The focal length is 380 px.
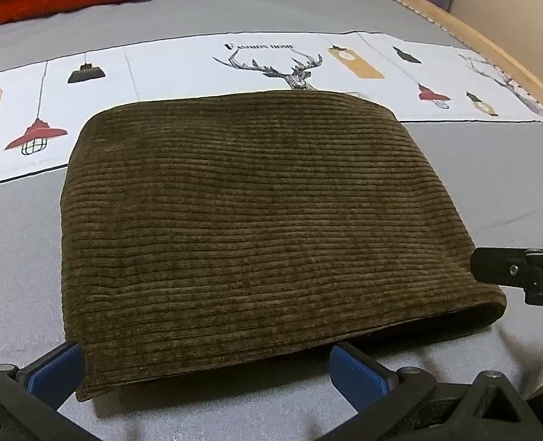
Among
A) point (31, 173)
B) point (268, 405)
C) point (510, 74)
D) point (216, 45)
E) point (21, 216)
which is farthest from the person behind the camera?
point (510, 74)

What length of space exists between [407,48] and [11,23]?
91.0 cm

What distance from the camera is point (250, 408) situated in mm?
220

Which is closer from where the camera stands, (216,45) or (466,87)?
(216,45)

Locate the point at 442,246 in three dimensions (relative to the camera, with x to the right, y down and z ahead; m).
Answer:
(0.148, 0.019, 0.301)

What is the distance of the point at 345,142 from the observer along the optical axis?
0.341 m

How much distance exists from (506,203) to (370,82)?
289mm

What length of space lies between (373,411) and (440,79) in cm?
75.2

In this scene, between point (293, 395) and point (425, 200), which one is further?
point (425, 200)

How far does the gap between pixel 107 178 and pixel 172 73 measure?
32.0 centimetres

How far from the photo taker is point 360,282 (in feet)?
0.792

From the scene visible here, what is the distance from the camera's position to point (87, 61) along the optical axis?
521mm

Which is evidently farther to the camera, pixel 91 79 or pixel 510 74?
pixel 510 74

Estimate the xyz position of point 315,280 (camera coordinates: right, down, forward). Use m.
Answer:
(0.028, 0.037, 0.236)

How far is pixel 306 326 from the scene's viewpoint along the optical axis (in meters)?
0.211

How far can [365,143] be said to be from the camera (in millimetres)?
348

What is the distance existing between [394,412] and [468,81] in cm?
83.1

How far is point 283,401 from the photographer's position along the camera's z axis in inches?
8.95

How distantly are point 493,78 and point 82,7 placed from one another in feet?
3.258

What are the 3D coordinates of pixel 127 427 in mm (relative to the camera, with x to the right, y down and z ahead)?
(-87, 129, 198)

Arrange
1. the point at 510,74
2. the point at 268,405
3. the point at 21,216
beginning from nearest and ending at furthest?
the point at 268,405 < the point at 21,216 < the point at 510,74

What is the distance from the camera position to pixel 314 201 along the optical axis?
29.4cm

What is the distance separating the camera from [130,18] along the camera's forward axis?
663mm
